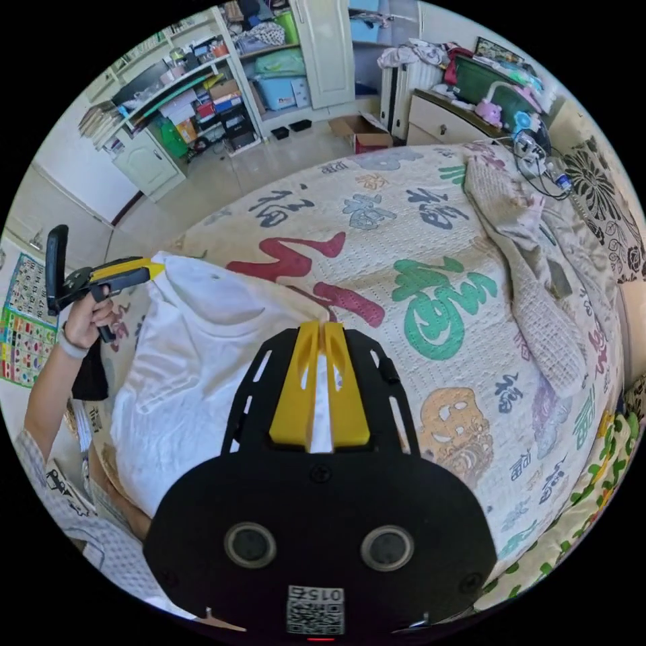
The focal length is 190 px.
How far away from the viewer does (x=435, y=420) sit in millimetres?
194

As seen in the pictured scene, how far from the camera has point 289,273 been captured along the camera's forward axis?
0.255 meters

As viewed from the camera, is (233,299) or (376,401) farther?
(233,299)

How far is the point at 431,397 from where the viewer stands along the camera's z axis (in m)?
0.201

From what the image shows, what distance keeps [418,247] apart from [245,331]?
272mm

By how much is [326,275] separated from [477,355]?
9.28 inches

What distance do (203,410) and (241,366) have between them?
0.093 meters

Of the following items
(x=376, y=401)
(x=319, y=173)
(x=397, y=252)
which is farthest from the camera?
(x=319, y=173)

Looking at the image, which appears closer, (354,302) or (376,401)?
(376,401)

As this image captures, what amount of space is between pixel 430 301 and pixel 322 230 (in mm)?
183

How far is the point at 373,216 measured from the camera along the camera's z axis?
264 millimetres

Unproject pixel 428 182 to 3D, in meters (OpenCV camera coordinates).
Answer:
(0.215, -0.285, 0.274)

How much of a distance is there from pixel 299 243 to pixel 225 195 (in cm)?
114.4

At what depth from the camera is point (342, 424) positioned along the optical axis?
0.062 metres

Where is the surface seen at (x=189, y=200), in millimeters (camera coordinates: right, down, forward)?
(-968, -924, 1001)

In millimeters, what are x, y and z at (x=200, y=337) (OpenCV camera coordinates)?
(-177, 17, 246)

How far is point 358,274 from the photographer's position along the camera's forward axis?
0.796ft

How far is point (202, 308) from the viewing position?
0.250 m

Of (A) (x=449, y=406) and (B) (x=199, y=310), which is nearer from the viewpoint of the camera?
(A) (x=449, y=406)

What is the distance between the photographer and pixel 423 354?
0.694 ft

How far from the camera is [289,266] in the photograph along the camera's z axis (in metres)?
0.257

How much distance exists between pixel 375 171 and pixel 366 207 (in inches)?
4.59

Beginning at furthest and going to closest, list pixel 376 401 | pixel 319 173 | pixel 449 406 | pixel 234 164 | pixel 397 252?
pixel 234 164
pixel 319 173
pixel 397 252
pixel 449 406
pixel 376 401
